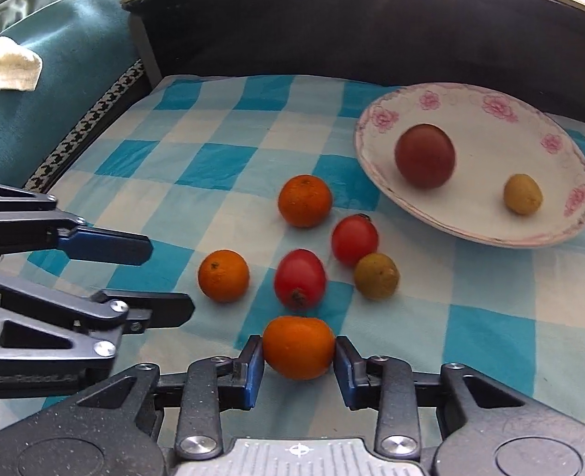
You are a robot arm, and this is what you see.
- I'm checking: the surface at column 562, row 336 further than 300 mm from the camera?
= No
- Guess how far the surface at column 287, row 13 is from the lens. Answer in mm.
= 285
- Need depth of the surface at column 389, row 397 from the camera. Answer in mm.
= 72
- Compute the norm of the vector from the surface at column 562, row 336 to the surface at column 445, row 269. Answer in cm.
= 8.4
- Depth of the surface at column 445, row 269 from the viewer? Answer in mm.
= 187
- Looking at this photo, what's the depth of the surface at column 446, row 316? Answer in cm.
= 16.9
